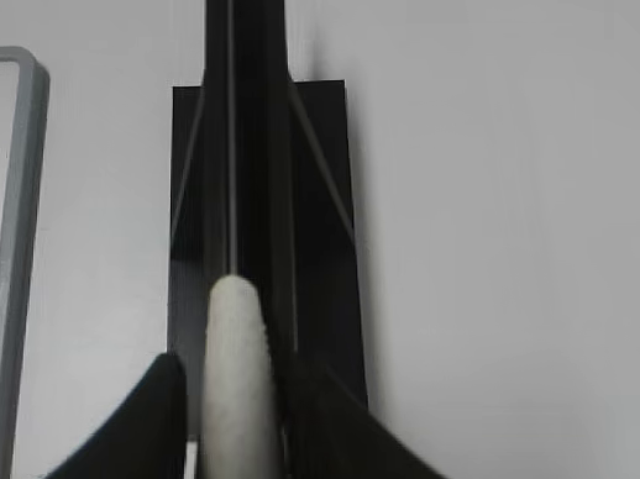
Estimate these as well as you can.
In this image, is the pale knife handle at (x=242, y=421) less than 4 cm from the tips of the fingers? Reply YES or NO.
YES

